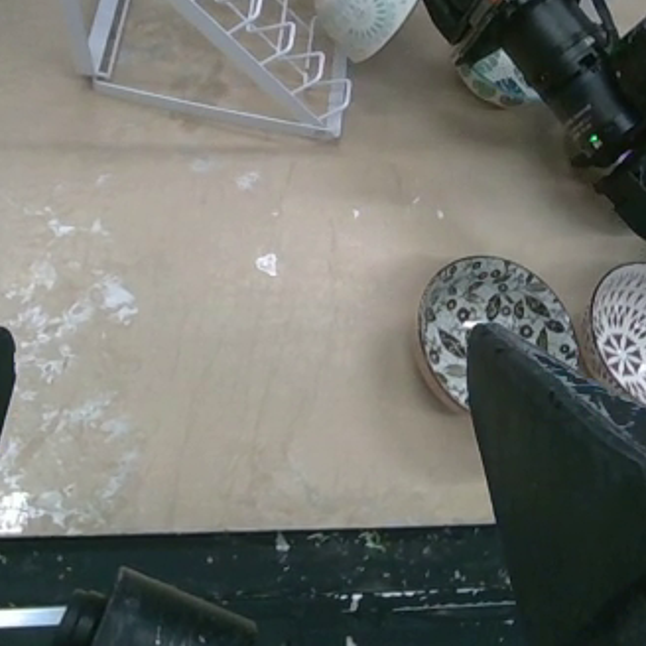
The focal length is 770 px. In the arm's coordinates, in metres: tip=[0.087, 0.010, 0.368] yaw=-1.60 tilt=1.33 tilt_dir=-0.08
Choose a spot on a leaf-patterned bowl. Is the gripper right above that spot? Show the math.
Leaf-patterned bowl: at (475, 288)
Going straight down, the gripper lands at: (126, 531)
Gap right in the picture ≈ 0.231 m
Gap up in the picture ≈ 0.166 m
Picture right, in the arm's axes = (cos(yaw), sin(yaw)) = (cos(-1.60), sin(-1.60)) = (-0.029, -1.000)
Picture up, in the arm's axes = (-sin(yaw), cos(yaw)) = (1.000, -0.029)
Move = gap right × picture right + gap up × picture up = 0.231 × (-0.029, -1.000) + 0.166 × (1.000, -0.029) = (0.159, -0.236) m
Goal = tip + move = (0.087, 0.010) + (0.159, -0.236) = (0.246, -0.226) m
Length of the move = √(0.159² + (-0.236)²) = 0.285 m
Lined up (within 0.02 m)? 0.285 ≥ 0.02, so no
